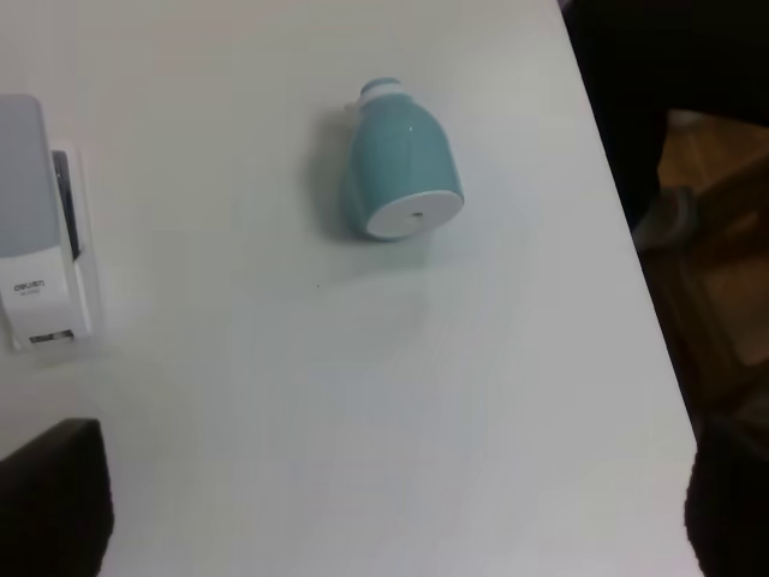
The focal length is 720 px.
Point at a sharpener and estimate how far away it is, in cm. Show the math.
Location: (404, 174)
Endpoints: (366, 86), (412, 235)
Apparent size = √((412 - 366)² + (235 - 86)²) = 156 px
True size ≈ 9.4 cm
Distance = focal length × true size / apparent size = 720 × 9.4 / 156 = 43.4 cm
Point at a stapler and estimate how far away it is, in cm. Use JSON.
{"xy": [37, 241], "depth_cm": 39.0}
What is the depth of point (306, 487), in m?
0.423
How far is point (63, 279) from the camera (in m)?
0.391
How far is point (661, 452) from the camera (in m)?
0.453
